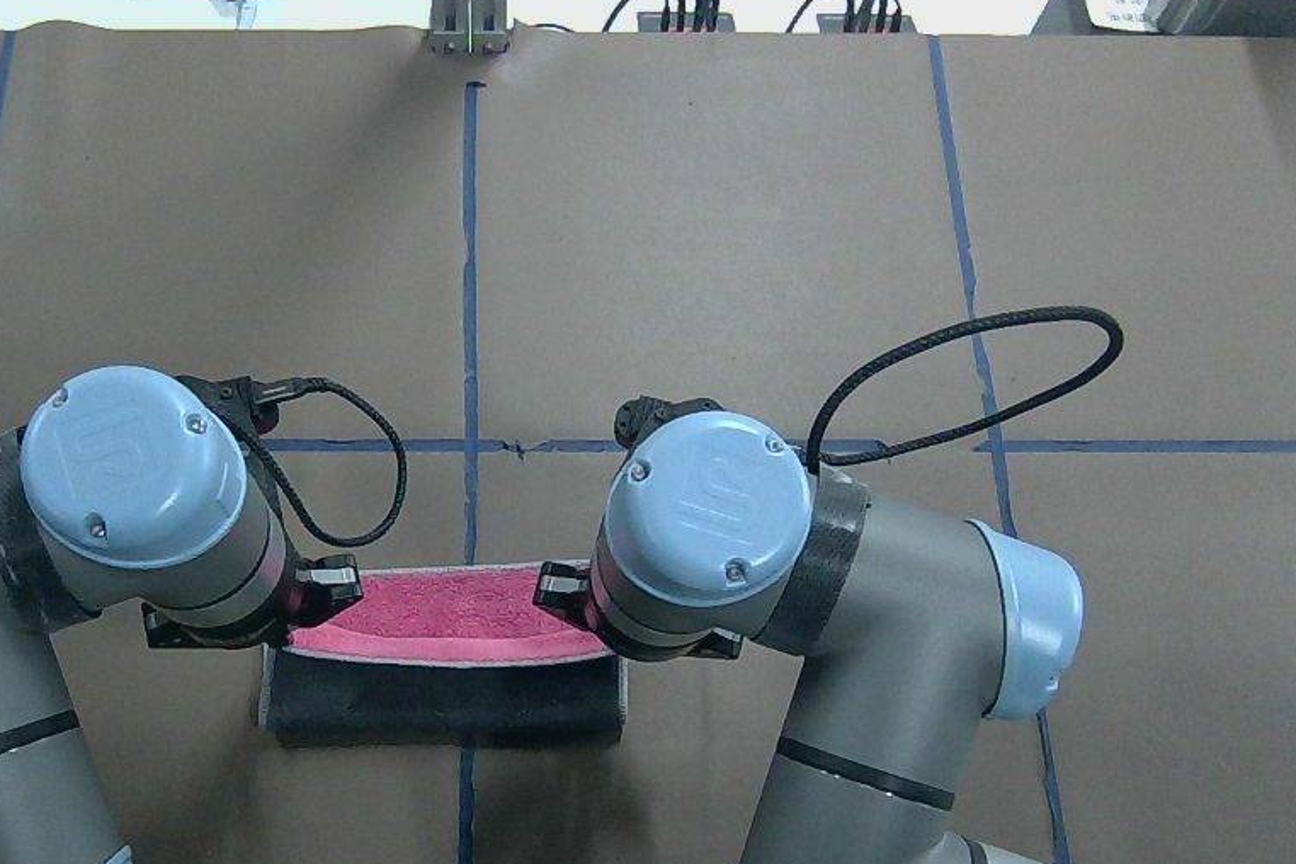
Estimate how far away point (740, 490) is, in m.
0.46
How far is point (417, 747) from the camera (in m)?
0.82
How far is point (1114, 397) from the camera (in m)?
0.92
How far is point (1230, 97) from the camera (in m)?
1.02
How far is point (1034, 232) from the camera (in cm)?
97.3
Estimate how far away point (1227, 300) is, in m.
0.94
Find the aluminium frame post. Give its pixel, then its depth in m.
(468, 14), 0.989 m
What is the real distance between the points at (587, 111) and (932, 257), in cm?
31.4
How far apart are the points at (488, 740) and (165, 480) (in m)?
0.42
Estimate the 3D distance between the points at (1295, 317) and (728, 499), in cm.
74.6
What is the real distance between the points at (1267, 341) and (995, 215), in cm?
23.0
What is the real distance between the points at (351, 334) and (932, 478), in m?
0.46
